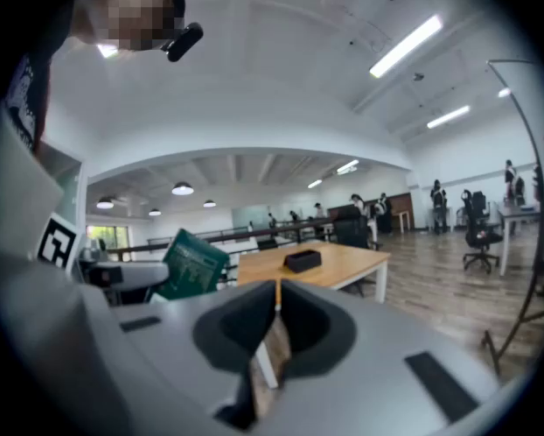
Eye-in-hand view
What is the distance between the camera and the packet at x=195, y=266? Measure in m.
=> 0.17 m
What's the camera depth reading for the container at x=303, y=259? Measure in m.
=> 0.76 m
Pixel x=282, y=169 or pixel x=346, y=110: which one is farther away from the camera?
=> pixel x=282, y=169
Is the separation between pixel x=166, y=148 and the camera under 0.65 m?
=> no
